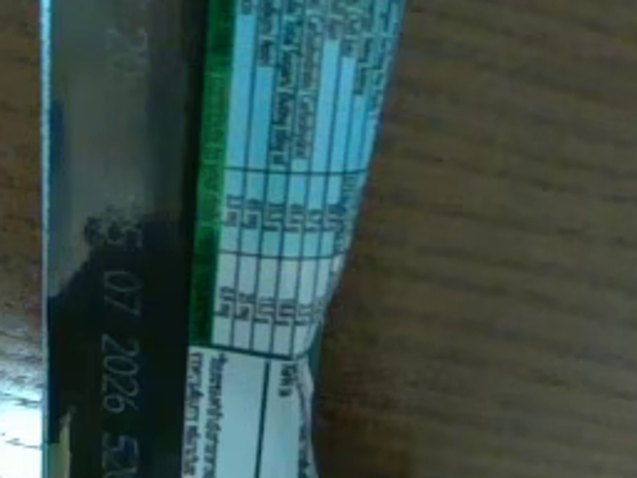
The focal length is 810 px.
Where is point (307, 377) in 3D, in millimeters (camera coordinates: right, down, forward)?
(-1, 12, 71)

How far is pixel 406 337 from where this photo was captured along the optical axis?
9.5cm

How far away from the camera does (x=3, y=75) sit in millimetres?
78

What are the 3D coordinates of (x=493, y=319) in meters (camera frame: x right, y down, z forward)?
(0.019, 0.009, 0.097)

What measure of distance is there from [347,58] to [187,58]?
0.040 ft

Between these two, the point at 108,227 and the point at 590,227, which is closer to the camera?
the point at 108,227

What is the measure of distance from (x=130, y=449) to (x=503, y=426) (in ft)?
0.16

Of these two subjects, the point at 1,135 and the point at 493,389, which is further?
the point at 493,389

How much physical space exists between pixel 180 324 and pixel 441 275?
0.120 ft

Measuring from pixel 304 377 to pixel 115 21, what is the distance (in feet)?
0.11

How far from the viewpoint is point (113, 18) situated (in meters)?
0.06

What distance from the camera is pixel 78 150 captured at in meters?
0.06

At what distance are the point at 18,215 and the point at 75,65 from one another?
27mm

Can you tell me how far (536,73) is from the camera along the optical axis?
0.09 meters

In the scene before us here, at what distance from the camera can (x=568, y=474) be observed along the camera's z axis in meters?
0.10

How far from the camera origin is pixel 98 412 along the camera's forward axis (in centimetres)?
7.0

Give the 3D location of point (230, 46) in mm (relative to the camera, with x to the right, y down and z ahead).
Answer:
(-7, -14, 61)

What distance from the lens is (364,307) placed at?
9.3 centimetres

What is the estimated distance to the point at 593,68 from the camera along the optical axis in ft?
0.29

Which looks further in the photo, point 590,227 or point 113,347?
point 590,227

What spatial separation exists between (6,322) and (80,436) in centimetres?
2.2
